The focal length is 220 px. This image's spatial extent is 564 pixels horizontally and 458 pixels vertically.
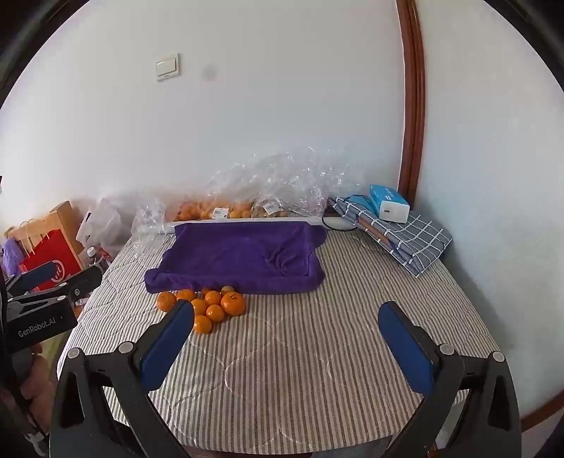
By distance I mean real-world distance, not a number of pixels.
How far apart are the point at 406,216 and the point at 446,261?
0.203 metres

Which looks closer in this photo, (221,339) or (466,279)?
(221,339)

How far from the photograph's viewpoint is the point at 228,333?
331 millimetres

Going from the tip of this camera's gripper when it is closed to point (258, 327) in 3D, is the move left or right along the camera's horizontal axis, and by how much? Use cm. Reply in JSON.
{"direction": "left", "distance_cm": 4.8}

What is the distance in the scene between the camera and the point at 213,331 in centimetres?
33.3

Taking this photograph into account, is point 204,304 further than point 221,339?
Yes

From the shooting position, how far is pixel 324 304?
380mm

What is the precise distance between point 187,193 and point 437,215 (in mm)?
838

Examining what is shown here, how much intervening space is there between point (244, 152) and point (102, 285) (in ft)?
1.879

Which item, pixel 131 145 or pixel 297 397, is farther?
pixel 131 145

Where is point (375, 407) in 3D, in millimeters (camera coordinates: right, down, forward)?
(122, 231, 215)

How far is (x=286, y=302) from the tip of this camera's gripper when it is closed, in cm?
27.1

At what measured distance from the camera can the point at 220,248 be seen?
20.50 inches

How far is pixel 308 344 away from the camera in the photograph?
0.314 m

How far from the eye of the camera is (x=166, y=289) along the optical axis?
40.5 centimetres

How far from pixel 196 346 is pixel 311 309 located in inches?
8.31

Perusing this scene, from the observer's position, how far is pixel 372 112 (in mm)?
584

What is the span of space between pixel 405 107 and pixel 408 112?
2.2cm

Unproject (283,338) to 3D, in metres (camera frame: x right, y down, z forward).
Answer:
(-0.005, 0.159, 0.324)

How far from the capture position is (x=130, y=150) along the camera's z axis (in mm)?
583

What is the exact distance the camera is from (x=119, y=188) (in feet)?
2.135

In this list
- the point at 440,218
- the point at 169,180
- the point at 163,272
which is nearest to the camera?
the point at 163,272

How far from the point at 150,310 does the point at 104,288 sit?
0.190m

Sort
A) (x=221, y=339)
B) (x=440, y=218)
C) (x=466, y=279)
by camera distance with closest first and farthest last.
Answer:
1. (x=221, y=339)
2. (x=466, y=279)
3. (x=440, y=218)

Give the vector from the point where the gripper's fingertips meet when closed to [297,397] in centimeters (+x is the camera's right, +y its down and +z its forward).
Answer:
(1.4, 18.0, 11.1)

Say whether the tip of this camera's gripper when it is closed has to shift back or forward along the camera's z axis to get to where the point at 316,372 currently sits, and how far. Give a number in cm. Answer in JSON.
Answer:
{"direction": "forward", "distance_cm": 14.3}

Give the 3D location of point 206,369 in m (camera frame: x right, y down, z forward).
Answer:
(-0.122, 0.199, 0.273)
